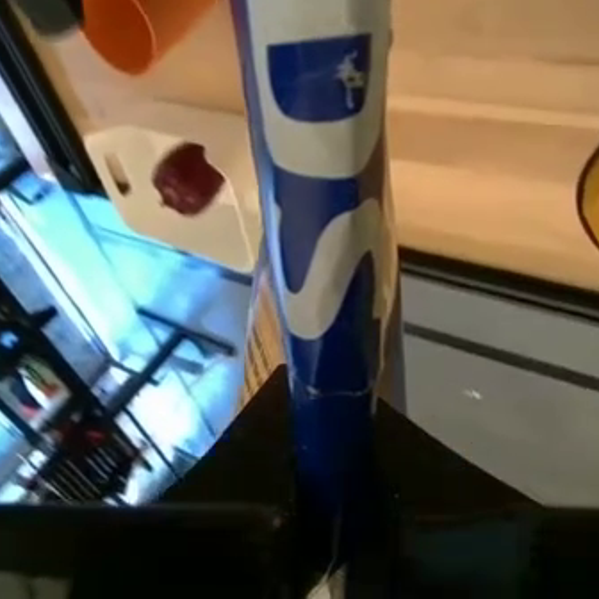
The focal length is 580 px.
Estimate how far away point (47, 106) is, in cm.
71.9
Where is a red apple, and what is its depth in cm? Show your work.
Position in the image: (186, 179)
Edges: (167, 153), (205, 207)
Span in the image = sqrt((205 - 167)**2 + (207 - 153)**2) = 66 px
Actual span ~ 6.3 cm
Distance from the camera = focal length * actual span / span in the image = 580 * 6.3 / 66 = 55.4 cm
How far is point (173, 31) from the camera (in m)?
0.42
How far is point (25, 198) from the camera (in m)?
3.24
